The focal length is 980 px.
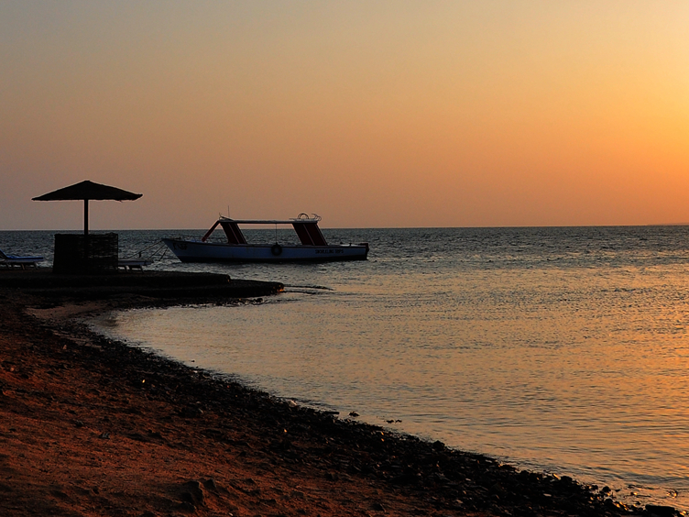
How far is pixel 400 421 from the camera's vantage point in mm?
11653

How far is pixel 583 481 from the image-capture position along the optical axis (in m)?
8.77

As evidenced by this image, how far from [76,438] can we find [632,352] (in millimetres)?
13316

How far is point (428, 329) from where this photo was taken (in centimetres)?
2249

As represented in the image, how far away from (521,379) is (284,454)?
6847 millimetres

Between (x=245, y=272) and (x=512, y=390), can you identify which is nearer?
(x=512, y=390)

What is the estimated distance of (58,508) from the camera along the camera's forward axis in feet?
16.1

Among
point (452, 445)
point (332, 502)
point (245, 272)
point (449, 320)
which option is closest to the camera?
point (332, 502)

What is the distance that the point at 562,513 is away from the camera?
7.36 metres

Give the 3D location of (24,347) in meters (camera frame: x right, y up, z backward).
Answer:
(-4.32, -1.17, -14.01)

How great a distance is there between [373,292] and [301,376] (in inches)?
792

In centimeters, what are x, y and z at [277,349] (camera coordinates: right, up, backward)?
(-121, -166, -1881)

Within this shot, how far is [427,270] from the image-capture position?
52898 mm

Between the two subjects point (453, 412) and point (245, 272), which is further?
point (245, 272)

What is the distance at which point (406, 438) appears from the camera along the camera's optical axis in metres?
10.3

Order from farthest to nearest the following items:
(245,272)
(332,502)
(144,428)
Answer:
(245,272), (144,428), (332,502)

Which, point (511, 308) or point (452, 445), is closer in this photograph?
point (452, 445)

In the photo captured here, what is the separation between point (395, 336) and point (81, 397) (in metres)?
11.9

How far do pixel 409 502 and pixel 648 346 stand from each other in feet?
43.8

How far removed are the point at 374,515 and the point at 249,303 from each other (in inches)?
927

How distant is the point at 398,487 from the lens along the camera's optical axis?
25.7ft

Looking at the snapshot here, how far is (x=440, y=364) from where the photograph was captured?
655 inches

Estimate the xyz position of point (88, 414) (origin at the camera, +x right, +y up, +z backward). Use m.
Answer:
(-2.11, -1.28, -8.61)
